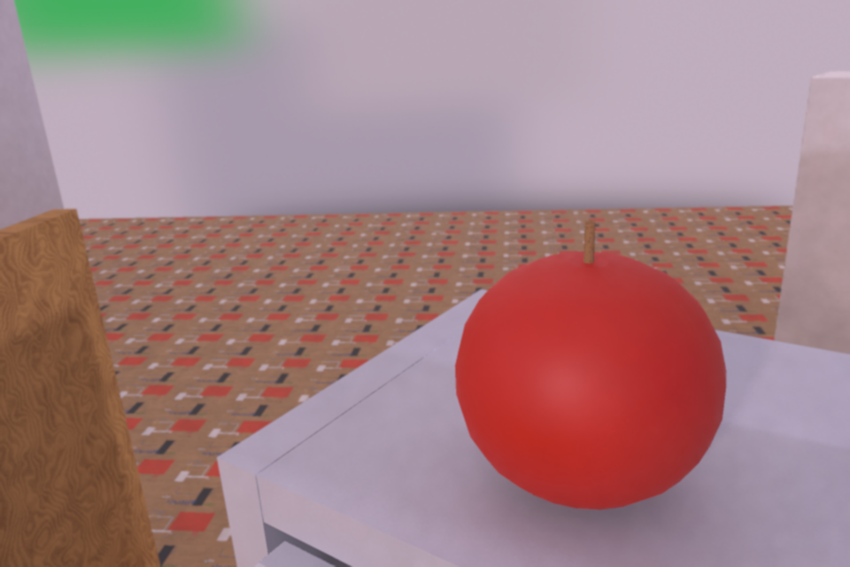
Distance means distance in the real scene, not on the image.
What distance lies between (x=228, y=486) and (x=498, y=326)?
10.4cm

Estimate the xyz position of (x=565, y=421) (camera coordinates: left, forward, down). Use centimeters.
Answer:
(-3.0, 14.4, 3.0)

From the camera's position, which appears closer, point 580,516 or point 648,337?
point 648,337

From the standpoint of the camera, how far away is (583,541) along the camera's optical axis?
16.2 centimetres

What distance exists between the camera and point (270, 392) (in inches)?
94.92

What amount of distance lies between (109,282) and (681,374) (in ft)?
12.94

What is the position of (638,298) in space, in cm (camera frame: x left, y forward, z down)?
(-4.8, 15.1, 0.3)

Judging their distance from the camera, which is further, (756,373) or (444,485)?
(756,373)

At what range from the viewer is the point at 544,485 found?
155mm

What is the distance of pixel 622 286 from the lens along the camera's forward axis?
153 mm

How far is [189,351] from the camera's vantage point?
2.77 metres

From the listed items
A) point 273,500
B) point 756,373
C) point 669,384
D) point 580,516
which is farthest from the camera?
point 756,373

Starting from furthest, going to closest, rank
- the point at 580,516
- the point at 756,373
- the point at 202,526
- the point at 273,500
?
the point at 202,526 → the point at 756,373 → the point at 273,500 → the point at 580,516

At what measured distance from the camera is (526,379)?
0.15 meters

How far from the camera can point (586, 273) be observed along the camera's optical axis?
0.520 feet

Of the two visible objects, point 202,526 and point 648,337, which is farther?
point 202,526

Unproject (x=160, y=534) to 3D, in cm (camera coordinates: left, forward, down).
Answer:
(68.0, 172.9, 64.6)

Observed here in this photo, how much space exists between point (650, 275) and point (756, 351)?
0.388ft

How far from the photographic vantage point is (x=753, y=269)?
3.34 meters

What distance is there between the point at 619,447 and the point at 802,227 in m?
1.42

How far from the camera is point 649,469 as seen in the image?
0.15 meters

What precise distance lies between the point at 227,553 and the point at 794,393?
1678 mm
